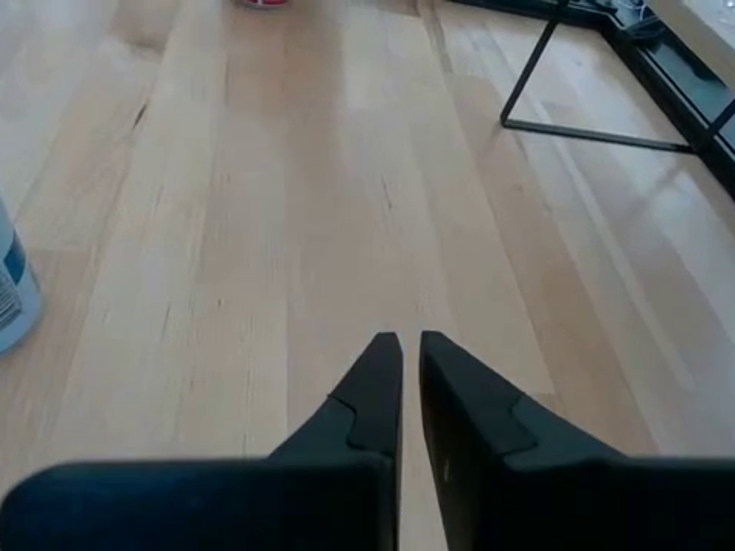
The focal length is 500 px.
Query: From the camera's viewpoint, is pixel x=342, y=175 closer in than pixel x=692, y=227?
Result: Yes.
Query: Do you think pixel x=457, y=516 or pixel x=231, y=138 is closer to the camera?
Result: Pixel x=457, y=516.
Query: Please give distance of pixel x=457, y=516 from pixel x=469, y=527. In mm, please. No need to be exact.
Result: About 6 mm.
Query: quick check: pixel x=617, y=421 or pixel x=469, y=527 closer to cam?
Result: Pixel x=469, y=527.
